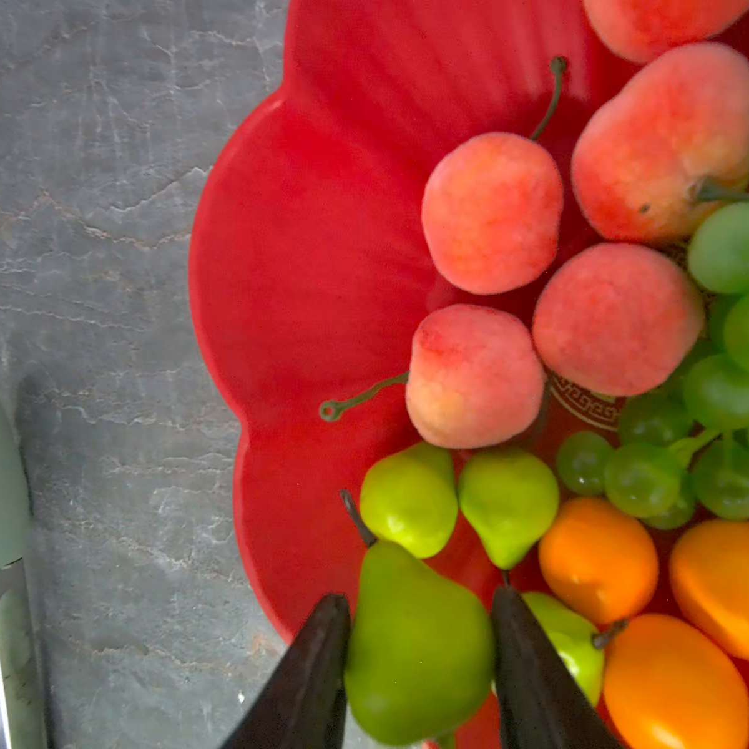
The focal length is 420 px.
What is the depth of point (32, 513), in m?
0.222
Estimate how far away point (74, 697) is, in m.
0.224
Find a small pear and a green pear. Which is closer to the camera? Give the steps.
Small pear: pixel (409, 487), depth ≈ 12.6 cm
Green pear: pixel (421, 641), depth ≈ 7.7 cm
Comparison: 7.7 < 12.6
Closer to the camera: green pear
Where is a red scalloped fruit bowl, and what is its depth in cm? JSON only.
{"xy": [317, 284], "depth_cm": 13.5}
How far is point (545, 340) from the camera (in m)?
0.114
